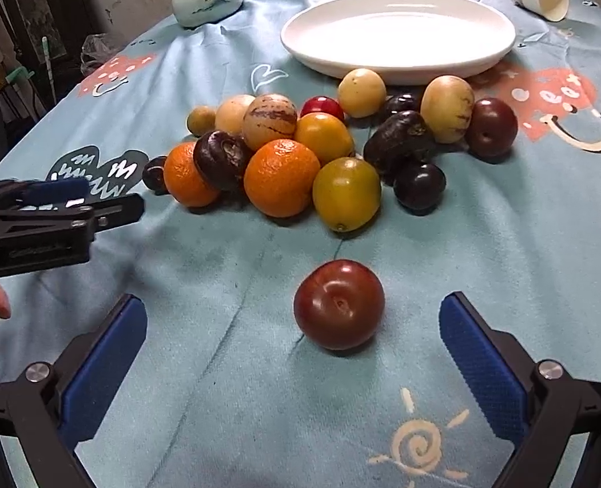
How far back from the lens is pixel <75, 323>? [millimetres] From where the picture was taken, pixel <75, 323> is about 194mm away.
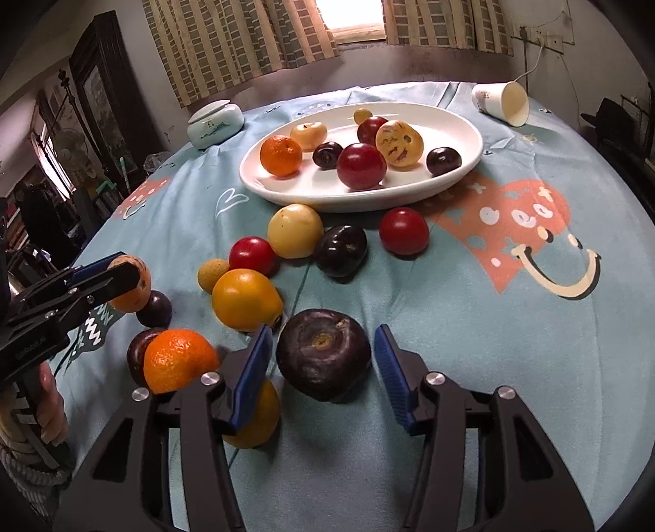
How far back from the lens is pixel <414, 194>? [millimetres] From where the picture was taken, pixel <414, 194> is about 153mm away.
